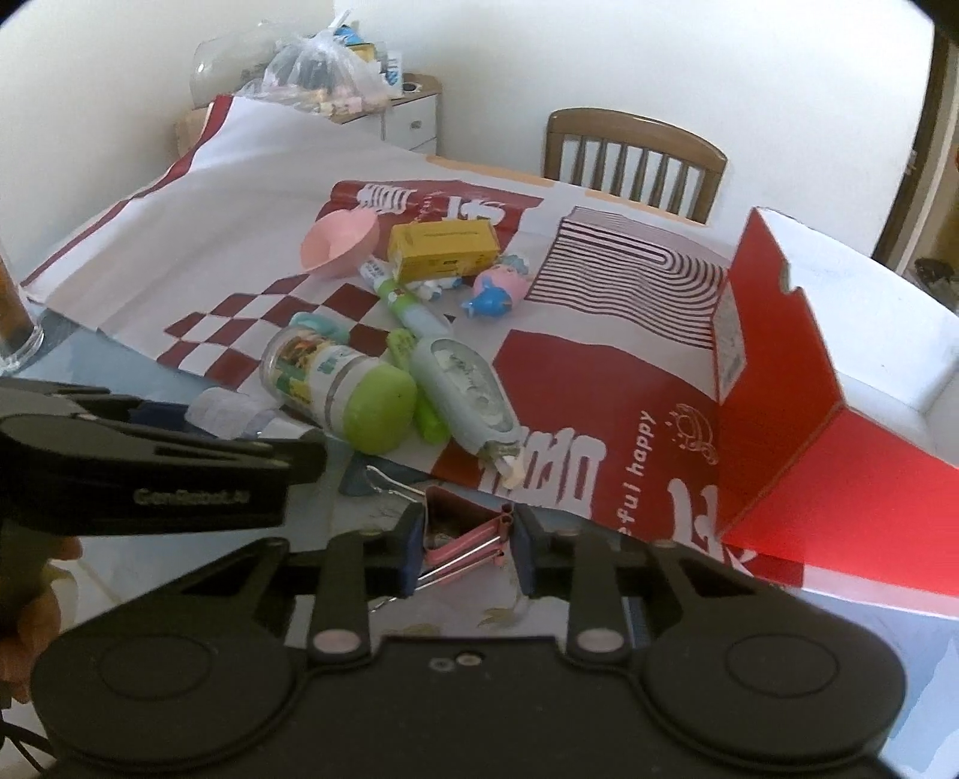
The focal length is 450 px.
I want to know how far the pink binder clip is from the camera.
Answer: Around 12.7 centimetres.
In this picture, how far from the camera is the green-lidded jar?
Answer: Around 20.2 centimetres.
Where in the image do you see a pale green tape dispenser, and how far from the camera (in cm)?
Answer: (464, 398), 22.2 centimetres
